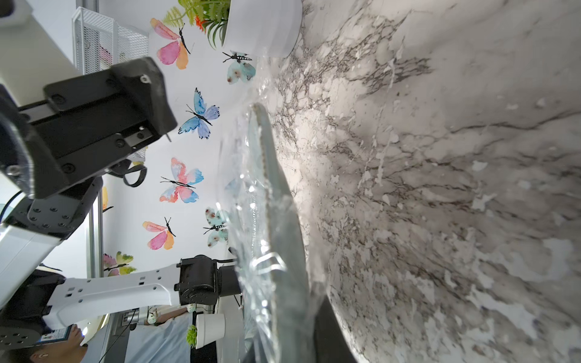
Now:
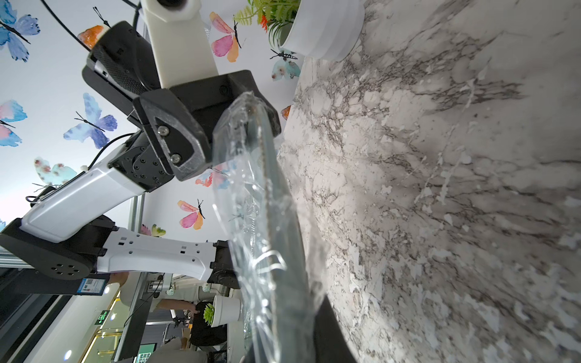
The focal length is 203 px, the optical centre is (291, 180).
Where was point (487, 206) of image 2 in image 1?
[415, 181]
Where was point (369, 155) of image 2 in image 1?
[318, 147]
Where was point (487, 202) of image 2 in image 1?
[415, 177]
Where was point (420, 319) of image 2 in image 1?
[373, 303]
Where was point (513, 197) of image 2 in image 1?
[434, 169]
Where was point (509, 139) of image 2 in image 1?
[426, 113]
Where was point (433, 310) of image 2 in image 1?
[382, 292]
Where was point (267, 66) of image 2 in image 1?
[222, 70]
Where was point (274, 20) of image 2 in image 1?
[209, 20]
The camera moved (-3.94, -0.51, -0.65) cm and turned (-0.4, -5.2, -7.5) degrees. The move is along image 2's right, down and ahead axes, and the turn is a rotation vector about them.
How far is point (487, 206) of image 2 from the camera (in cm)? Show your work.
In image 1: (415, 181)
Lens distortion: small
Corrected for the turn = (415, 181) rotated by (0.4, 5.2, 7.5) degrees = (441, 198)
Shift in x = 441 − 487 = -46 px
Pixels from centre = 441 − 291 = 150 px
Depth = (focal length × move right − pixels from centre × move ahead) ÷ shift = (203 × (-3.94) − 150 × (-0.65)) ÷ (-46) = (-799.82 − (-97.5)) ÷ (-46) = -702.32 ÷ (-46) = 15.3 cm
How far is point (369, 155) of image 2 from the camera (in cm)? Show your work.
In image 1: (318, 147)
Lens distortion: small
Corrected for the turn = (318, 147) rotated by (0.4, 5.2, 7.5) degrees = (341, 150)
Shift in x = 341 − 369 = -28 px
Pixels from centre = 341 − 291 = 50 px
Depth = (focal length × move right − pixels from centre × move ahead) ÷ shift = (203 × (-3.94) − 50 × (-0.65)) ÷ (-28) = (-799.82 − (-32.5)) ÷ (-28) = -767.32 ÷ (-28) = 27.4 cm
